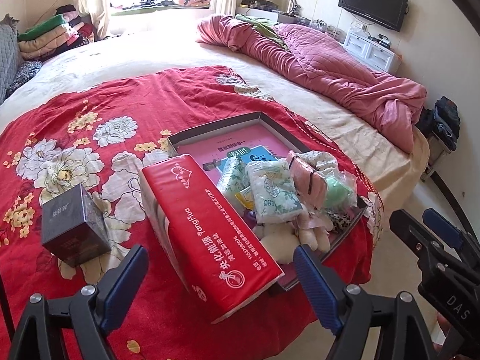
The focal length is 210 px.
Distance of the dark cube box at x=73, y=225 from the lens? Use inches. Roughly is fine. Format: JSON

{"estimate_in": 8}

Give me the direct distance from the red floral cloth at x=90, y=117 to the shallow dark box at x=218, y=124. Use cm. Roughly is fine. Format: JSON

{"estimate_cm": 33}

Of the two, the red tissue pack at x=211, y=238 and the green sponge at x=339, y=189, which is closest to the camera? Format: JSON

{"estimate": "red tissue pack"}

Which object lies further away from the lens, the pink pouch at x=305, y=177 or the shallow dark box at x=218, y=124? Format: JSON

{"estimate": "shallow dark box"}

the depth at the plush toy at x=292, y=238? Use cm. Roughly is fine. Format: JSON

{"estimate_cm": 24}

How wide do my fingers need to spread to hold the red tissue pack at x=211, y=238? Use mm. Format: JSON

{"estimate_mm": 74}

